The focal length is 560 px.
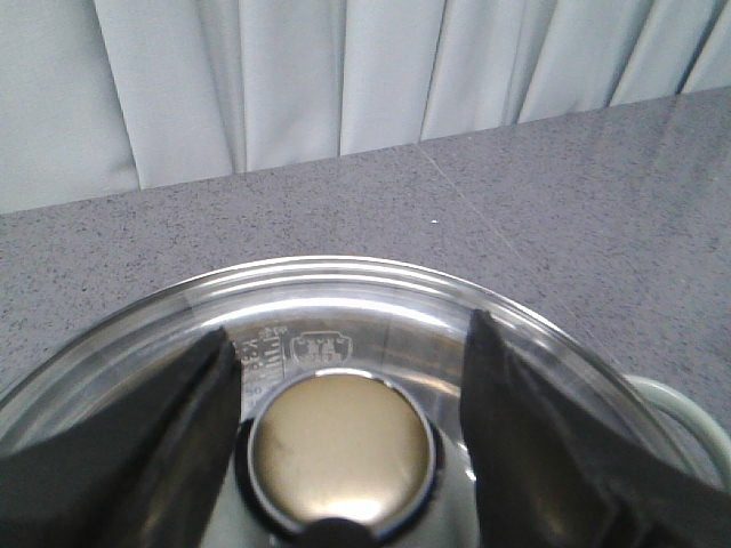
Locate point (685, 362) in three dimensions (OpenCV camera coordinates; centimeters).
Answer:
(22.2, 7.9, 39.2)

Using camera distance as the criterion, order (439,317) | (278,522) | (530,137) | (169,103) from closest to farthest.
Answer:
(278,522), (439,317), (169,103), (530,137)

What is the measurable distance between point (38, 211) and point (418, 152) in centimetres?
35.0

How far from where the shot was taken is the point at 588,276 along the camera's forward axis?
1.487 feet

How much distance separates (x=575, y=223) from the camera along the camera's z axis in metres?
0.506

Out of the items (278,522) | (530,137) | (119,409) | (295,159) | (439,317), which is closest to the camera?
(119,409)

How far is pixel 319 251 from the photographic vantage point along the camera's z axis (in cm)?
45.2

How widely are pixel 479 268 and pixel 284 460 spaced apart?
0.353 meters

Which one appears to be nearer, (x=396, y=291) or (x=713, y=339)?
(x=396, y=291)

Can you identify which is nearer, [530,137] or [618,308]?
[618,308]

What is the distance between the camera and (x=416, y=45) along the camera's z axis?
20.31 inches

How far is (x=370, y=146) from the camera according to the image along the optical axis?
0.575 meters

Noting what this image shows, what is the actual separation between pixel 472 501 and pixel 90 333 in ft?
0.490

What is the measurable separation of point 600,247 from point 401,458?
16.36 inches

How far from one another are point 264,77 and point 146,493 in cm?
44.4

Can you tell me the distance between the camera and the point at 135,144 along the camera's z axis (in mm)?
461

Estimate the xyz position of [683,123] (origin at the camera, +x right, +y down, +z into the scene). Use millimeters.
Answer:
(376, -148, 669)

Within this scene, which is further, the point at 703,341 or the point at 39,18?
the point at 703,341

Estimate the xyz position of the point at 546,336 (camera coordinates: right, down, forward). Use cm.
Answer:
(7.0, 3.4, 21.8)

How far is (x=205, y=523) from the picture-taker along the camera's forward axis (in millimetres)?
94

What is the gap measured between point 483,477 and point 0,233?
45.7cm

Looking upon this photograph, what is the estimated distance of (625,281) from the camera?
45.1 cm

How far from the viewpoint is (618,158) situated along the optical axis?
23.58 inches
